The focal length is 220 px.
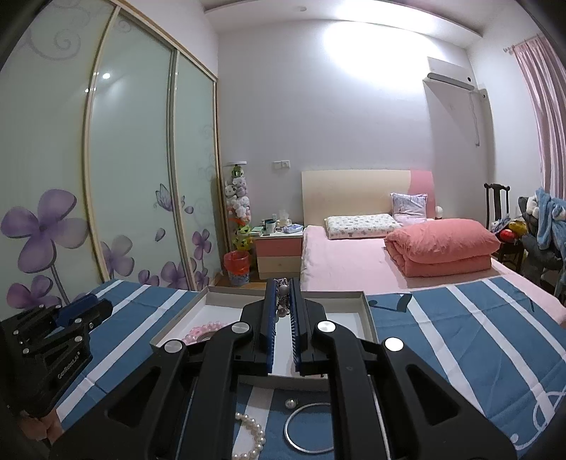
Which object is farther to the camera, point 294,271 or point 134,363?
point 294,271

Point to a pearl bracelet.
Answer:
(256, 432)

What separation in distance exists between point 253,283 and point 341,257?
1004mm

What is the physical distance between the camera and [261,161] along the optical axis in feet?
7.25

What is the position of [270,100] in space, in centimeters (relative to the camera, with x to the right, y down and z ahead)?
(-13.0, -138.2, 205.1)

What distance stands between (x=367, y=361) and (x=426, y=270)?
121.0cm

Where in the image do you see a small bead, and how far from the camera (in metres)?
(291, 402), 0.191 metres

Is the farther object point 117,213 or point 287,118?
point 287,118

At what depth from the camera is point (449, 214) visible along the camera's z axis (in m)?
2.02

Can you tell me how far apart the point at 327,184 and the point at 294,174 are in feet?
1.17

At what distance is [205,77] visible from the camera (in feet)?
5.88

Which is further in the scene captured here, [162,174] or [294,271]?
[294,271]

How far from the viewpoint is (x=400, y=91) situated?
1.83 m

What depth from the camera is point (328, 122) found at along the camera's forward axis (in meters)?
2.03

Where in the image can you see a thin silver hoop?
(308, 428)

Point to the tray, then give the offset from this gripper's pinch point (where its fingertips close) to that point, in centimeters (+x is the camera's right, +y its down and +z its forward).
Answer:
(366, 311), offset (14.1, 10.3, 20.3)

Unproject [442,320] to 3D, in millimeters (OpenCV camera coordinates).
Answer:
(288, 164, 290)

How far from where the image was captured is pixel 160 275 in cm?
128.6

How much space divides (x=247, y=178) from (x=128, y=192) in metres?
1.39

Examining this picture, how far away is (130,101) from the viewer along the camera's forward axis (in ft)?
3.00

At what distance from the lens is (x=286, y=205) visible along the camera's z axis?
2.27 m
